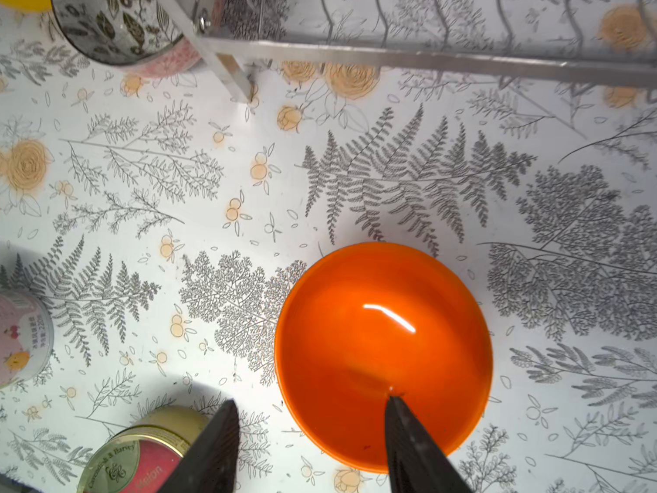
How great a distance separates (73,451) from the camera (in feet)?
0.745

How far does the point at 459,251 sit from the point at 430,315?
52mm

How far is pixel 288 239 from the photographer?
0.218 meters

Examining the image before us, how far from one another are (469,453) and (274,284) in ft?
0.557

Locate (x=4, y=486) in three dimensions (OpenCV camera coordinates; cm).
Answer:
(-28.8, 19.8, 23.8)

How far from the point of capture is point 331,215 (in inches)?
8.51

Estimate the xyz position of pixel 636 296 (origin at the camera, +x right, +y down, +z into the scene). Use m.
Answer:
(0.193, 0.029, 0.199)

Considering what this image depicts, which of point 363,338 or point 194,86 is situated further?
point 194,86

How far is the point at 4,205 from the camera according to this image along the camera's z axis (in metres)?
0.241

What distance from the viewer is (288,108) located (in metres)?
0.222

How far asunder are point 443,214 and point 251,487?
9.19 inches

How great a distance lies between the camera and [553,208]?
20.4 centimetres

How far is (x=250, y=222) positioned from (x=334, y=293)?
0.275ft

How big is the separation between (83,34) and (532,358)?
362 millimetres

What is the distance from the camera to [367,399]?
19.3cm

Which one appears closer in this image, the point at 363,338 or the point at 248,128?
the point at 363,338

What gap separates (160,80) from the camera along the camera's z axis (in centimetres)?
23.2

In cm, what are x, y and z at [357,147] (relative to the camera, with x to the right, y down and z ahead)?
(2.1, -6.8, 21.6)

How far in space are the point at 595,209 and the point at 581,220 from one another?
0.035ft

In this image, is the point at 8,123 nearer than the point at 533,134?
No

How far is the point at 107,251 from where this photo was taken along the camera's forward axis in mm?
231
